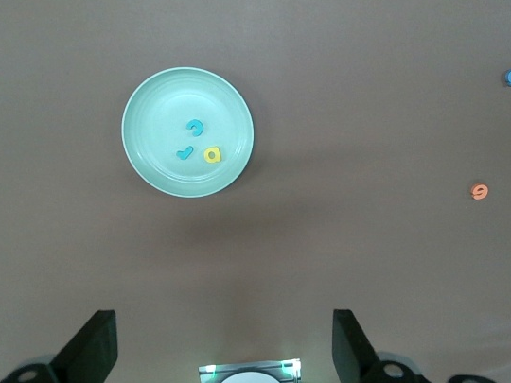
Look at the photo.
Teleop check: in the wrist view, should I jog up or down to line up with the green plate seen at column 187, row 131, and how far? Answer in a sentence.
In the wrist view, the vertical jog that puts the tool tip in line with the green plate is 10.0 centimeters up.
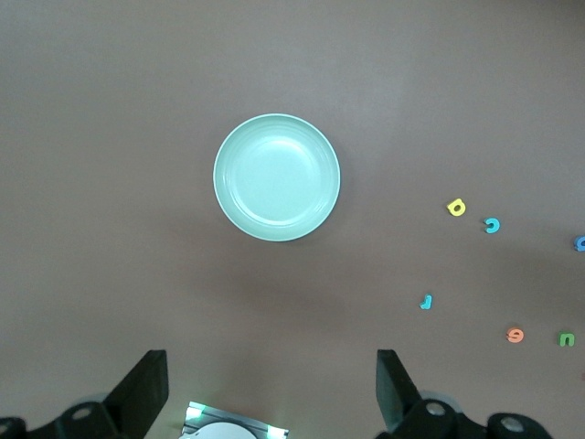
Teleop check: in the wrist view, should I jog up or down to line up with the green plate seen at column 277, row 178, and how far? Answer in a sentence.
In the wrist view, the vertical jog that puts the tool tip in line with the green plate is 9.8 centimeters up.
